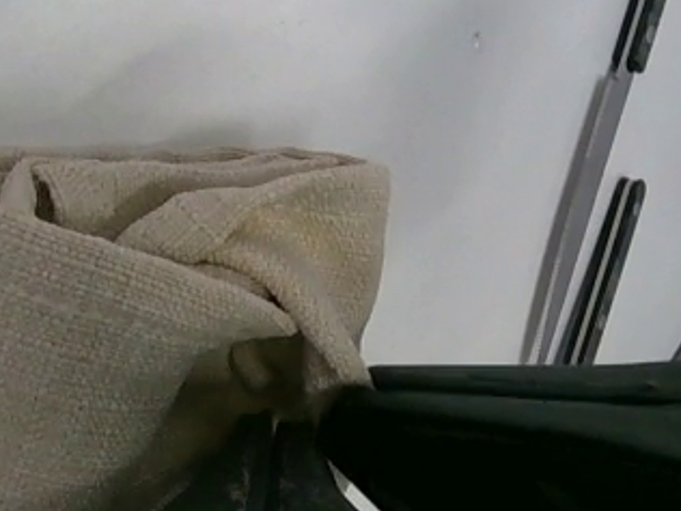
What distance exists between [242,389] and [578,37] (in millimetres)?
190

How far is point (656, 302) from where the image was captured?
40.6 centimetres

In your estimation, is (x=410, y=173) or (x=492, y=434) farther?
(x=410, y=173)

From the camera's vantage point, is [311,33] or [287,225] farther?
[311,33]

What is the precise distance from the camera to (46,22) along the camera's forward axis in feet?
0.408

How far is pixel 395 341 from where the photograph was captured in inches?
8.71

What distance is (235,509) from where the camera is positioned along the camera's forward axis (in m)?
0.095

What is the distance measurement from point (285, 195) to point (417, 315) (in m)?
0.107

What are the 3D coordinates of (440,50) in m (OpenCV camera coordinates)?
(0.024, -0.049, 0.211)

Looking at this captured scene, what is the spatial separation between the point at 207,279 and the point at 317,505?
3.3 cm

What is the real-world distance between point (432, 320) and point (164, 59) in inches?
4.66

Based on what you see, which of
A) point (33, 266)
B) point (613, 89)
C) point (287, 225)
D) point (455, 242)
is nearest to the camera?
point (33, 266)

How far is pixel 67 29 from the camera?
12.7 centimetres

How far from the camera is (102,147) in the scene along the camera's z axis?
5.36 inches

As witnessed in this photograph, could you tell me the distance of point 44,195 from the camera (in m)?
0.116

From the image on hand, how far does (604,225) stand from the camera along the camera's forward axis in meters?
0.325

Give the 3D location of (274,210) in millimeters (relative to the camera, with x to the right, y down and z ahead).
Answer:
(-10, -7, 127)

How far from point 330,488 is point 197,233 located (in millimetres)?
39

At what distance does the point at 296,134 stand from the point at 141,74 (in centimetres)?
4.2

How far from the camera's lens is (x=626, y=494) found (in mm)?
106

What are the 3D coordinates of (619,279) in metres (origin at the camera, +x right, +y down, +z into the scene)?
(0.106, 0.010, 0.325)

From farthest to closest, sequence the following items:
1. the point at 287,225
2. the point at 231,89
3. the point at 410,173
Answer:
the point at 410,173 > the point at 231,89 > the point at 287,225

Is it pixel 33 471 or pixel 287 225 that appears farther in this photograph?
pixel 287 225
